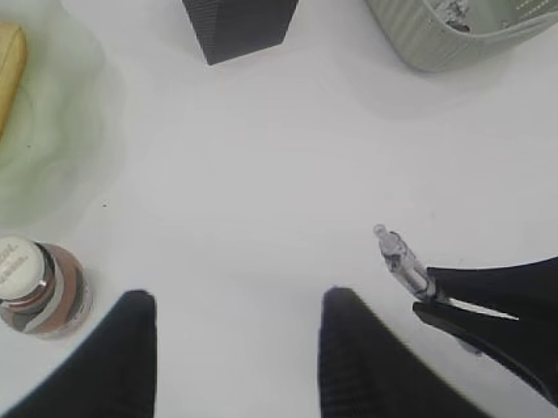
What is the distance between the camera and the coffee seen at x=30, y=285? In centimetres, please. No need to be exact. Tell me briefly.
33 cm.
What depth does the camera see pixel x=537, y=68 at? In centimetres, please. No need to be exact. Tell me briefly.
Depth: 61 cm.
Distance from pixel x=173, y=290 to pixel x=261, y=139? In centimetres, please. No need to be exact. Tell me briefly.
Close to 15 cm.
